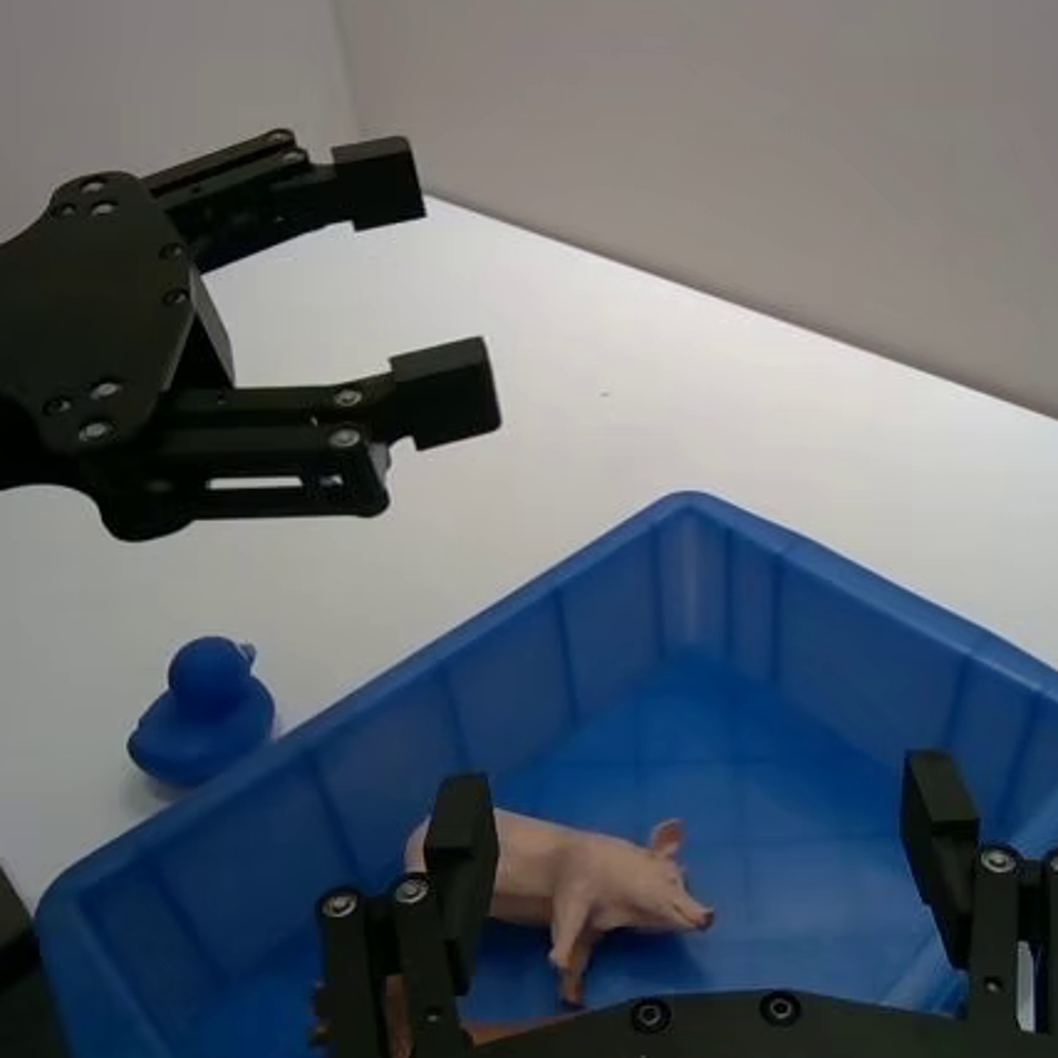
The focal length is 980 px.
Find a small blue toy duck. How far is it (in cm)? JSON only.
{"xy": [204, 697], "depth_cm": 33.7}
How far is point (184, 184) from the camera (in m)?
0.217
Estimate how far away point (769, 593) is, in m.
0.348
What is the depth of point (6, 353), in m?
0.174
